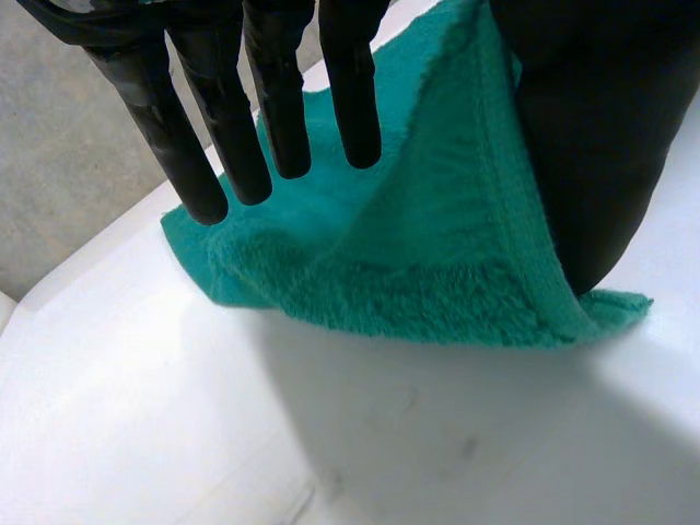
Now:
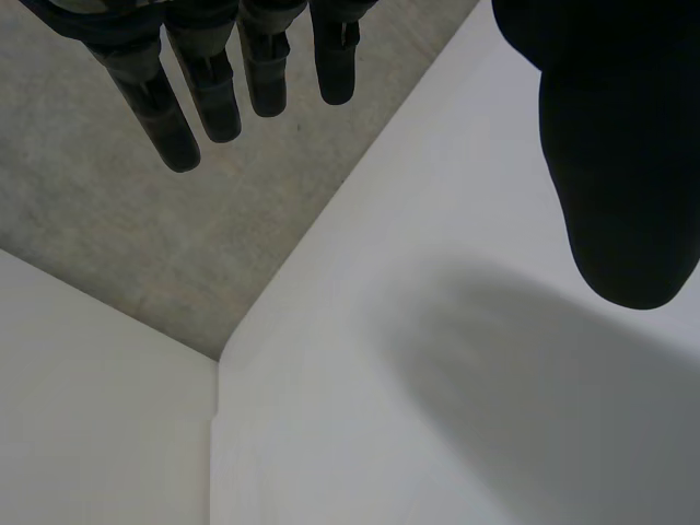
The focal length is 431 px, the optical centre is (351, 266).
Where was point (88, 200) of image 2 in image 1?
out of view
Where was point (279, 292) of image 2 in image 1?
[106, 239]
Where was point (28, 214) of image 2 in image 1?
out of view
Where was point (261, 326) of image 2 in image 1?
[74, 270]
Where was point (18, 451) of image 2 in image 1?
out of view
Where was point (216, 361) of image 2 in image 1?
[15, 302]
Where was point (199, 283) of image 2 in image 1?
[14, 210]
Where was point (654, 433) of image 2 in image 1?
[317, 387]
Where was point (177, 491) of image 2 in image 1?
out of view
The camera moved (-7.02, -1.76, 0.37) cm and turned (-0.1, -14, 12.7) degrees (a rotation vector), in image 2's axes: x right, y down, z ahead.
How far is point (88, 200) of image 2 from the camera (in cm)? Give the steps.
Same point in image 1: out of view, so can't triangulate
Estimated depth: about 56.0 cm
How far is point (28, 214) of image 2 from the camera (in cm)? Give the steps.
Same point in image 1: out of view, so can't triangulate
Estimated depth: about 54.6 cm
